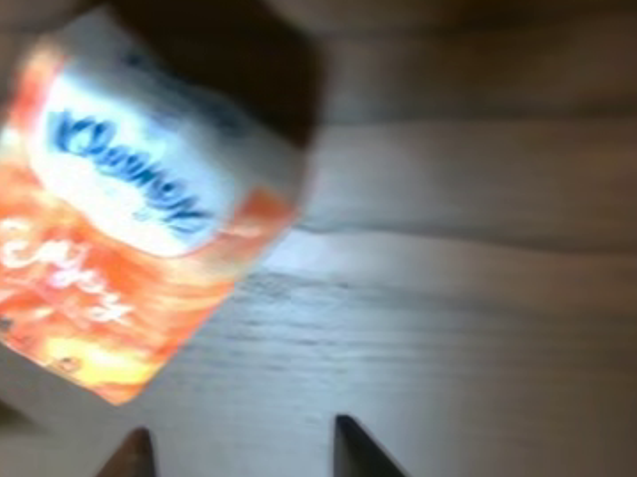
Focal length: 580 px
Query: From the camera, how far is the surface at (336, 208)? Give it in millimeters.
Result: 128 mm
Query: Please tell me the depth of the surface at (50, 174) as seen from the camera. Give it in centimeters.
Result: 9.4 cm
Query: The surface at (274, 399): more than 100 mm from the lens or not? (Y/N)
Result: Y
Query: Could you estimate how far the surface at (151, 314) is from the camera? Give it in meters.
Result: 0.112 m
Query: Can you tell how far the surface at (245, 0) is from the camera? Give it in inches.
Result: 4.2 in
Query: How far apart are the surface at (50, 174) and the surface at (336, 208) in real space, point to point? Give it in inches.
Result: 2.4 in
